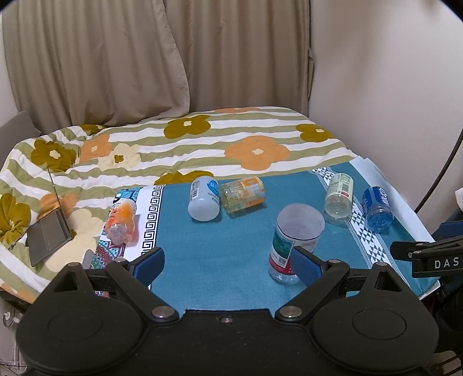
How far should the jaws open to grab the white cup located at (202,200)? 5.7 centimetres
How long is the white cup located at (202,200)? 9.2 centimetres
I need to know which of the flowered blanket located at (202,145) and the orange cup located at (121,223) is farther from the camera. the flowered blanket
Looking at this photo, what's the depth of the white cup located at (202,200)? 39.6 centimetres
